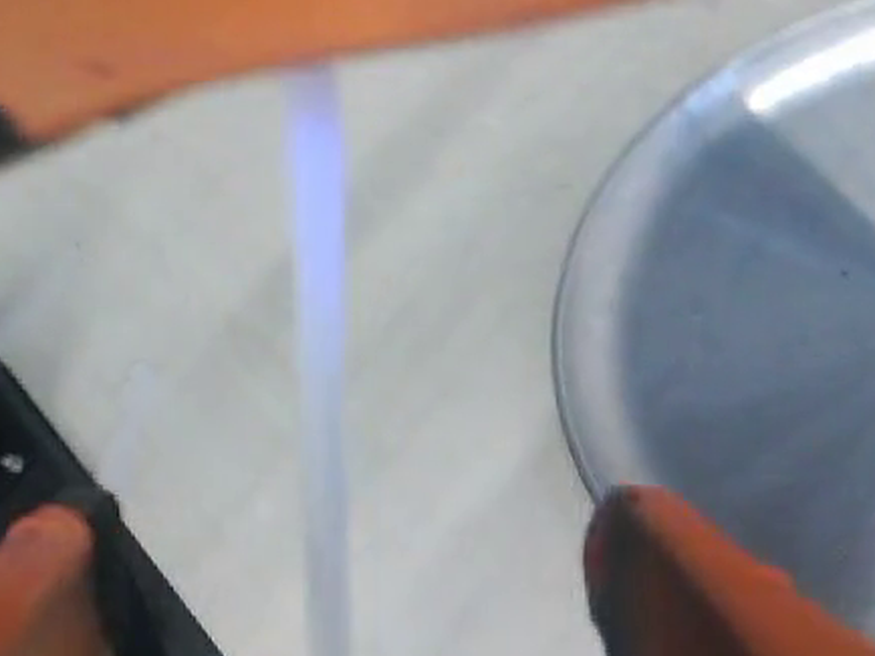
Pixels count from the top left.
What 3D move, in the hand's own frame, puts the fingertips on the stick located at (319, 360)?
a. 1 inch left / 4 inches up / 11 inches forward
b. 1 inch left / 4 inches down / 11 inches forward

b

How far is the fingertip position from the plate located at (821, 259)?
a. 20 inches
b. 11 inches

b

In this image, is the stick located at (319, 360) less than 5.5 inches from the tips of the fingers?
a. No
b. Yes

a

